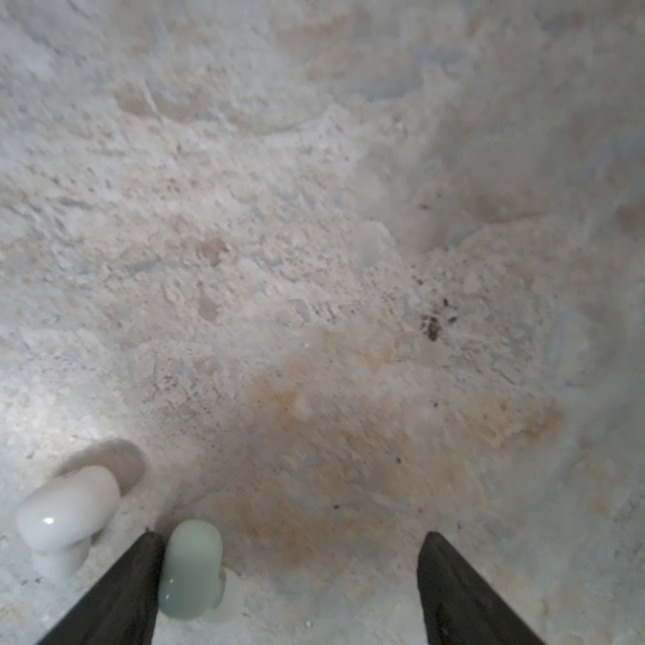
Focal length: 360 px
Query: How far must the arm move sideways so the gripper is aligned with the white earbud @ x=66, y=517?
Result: Estimate: 5.0 cm to the left.
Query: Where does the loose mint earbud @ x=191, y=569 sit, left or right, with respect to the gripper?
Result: Going by the photo, left.
